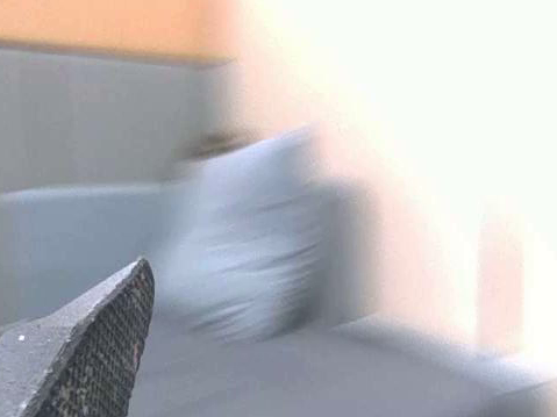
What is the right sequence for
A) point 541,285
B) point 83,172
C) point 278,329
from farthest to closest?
point 83,172, point 278,329, point 541,285

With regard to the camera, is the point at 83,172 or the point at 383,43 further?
the point at 83,172

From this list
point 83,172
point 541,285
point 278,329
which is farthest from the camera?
point 83,172

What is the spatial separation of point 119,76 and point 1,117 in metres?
0.321

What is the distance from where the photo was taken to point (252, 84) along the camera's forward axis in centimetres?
162.8

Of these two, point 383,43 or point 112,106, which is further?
point 112,106

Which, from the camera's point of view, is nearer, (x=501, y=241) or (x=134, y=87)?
(x=501, y=241)

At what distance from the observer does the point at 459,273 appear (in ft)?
3.364

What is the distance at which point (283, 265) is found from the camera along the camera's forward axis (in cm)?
128.4

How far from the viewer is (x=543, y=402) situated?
88.2 centimetres

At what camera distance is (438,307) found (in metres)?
1.071

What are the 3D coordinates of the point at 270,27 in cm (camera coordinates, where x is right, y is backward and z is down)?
(-1.7, -153.7, -35.8)

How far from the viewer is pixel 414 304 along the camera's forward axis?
112.7 centimetres

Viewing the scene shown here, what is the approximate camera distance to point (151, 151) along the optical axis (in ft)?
5.796

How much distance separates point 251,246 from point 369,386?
43.9 centimetres

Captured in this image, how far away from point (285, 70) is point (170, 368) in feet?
2.280

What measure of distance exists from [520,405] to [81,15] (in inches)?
54.59

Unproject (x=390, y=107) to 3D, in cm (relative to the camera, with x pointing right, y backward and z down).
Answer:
(23.2, -116.0, -15.5)

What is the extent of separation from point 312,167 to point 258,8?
1.288ft

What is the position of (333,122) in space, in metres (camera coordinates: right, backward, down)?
(0.130, -1.324, -0.149)

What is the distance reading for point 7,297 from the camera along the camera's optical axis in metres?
1.599

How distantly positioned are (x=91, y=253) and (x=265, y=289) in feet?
2.113

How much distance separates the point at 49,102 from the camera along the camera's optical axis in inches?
65.10
